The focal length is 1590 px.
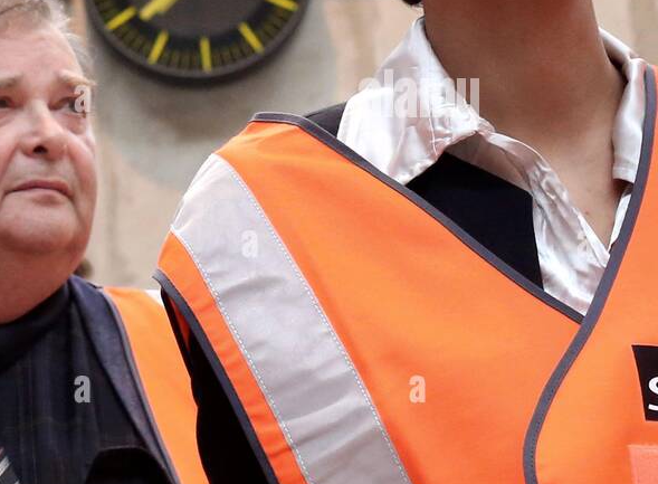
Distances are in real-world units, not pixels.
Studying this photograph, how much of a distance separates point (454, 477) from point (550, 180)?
0.65 feet

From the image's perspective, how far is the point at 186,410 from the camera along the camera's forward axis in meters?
1.35

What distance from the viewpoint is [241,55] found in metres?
4.59

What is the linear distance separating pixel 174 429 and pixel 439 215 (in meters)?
0.50

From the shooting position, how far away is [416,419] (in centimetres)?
84

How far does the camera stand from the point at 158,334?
1.41 metres

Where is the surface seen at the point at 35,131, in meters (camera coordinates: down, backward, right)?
(-0.09, -1.34, -0.25)

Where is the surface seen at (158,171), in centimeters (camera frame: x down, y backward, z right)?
(-20, -464, -49)

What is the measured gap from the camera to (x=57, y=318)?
1.39 meters

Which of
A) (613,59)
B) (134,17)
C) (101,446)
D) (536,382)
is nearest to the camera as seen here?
(536,382)

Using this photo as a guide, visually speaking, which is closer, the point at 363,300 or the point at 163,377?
the point at 363,300

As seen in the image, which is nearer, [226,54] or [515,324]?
[515,324]

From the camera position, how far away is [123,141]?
4626mm

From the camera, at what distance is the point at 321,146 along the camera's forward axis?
94 cm

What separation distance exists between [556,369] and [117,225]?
3878 mm

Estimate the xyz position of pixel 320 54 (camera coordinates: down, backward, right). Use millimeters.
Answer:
(-555, -4692, -27)

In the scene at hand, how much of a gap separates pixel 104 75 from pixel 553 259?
382cm

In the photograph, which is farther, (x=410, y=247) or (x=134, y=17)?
(x=134, y=17)

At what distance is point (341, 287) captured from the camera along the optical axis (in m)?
0.88

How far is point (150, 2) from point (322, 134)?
12.1 feet

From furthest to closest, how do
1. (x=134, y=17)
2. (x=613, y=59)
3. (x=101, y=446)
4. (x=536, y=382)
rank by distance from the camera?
(x=134, y=17) → (x=101, y=446) → (x=613, y=59) → (x=536, y=382)

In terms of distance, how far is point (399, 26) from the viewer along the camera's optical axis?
4.76m

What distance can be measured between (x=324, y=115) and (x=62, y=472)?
16.7 inches
